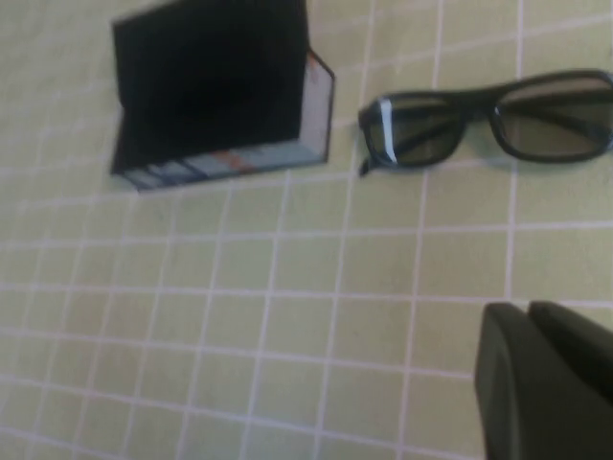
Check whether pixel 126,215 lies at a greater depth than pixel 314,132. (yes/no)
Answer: yes
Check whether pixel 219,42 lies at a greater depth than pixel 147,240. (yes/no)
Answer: no
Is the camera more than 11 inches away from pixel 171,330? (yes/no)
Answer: yes
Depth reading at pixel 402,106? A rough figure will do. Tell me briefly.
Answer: 15 inches or so.
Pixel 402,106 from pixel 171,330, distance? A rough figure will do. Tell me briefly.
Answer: Approximately 9 inches.
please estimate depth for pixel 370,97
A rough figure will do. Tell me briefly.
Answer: Roughly 16 inches.
